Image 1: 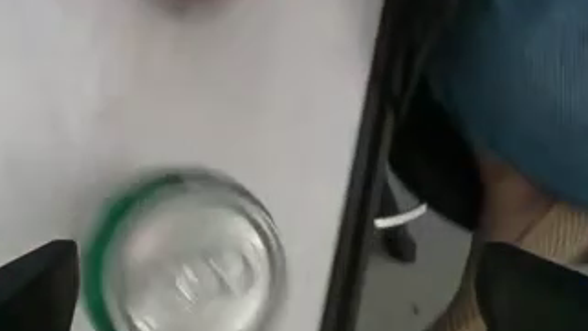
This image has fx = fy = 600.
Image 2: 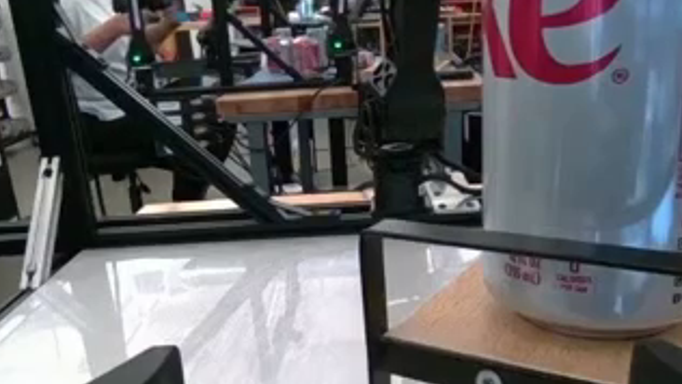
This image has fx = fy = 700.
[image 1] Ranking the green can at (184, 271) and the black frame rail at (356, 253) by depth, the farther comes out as the black frame rail.
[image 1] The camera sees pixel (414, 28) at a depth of 33.9 cm.
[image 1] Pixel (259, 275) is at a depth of 19.0 cm.
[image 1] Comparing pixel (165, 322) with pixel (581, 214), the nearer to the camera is pixel (165, 322).
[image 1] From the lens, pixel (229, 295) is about 18.4 cm away.
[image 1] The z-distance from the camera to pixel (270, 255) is 19.3 cm.
